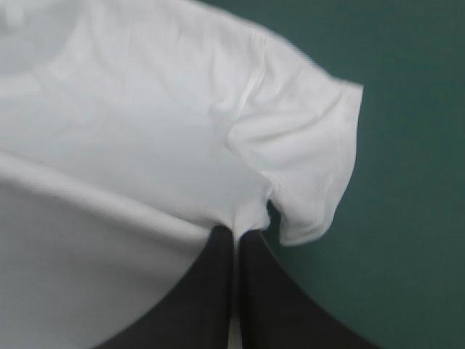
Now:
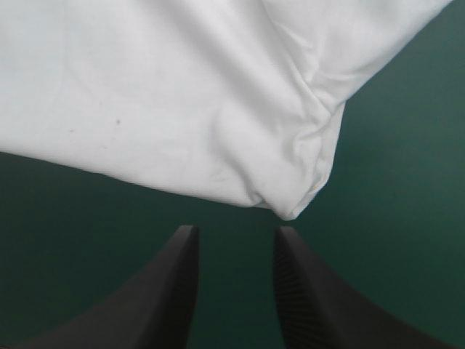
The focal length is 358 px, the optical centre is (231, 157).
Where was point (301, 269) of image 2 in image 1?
on the gripper
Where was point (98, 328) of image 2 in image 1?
on the gripper
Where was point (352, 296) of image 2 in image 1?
on the gripper
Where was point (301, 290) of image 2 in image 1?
on the gripper
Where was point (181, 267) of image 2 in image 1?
on the gripper
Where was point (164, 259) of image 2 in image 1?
on the gripper
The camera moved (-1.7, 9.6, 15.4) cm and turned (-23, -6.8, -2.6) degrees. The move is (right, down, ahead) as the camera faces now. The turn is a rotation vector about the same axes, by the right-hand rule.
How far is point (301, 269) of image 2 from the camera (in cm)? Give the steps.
Same point in image 1: it moves with the camera, so can't triangulate
Estimated depth ≈ 9.0 cm
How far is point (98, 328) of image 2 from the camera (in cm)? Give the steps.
Same point in image 1: it moves with the camera, so can't triangulate
Estimated depth ≈ 6.4 cm
